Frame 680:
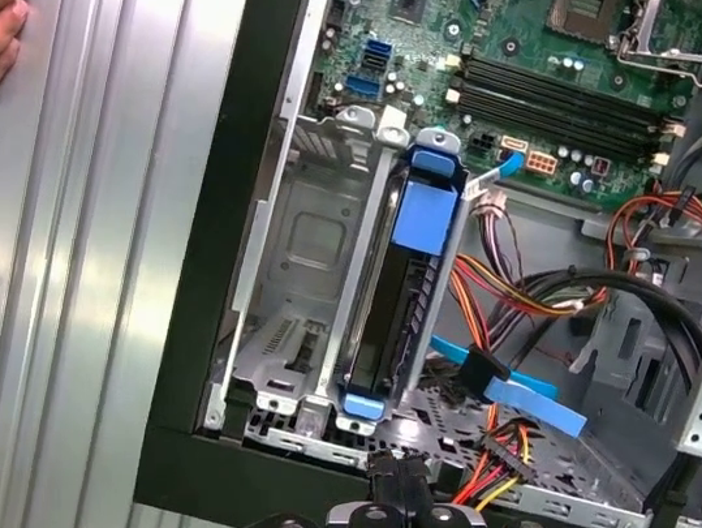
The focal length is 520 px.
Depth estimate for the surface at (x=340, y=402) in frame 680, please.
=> 0.220 metres
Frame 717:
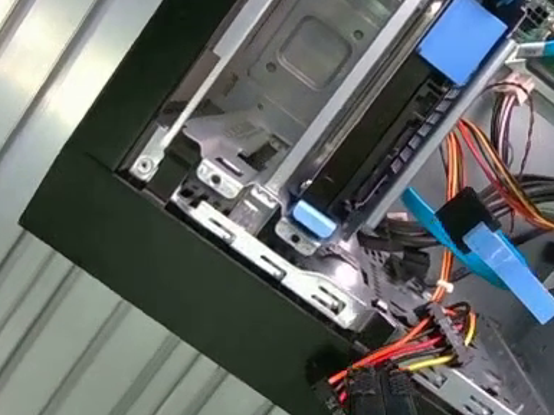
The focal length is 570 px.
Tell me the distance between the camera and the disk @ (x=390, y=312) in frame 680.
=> 0.218 metres
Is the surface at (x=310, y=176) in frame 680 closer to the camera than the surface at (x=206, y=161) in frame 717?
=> nope
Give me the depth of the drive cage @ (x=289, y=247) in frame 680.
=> 0.367 metres
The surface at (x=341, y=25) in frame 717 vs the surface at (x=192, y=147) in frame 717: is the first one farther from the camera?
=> yep
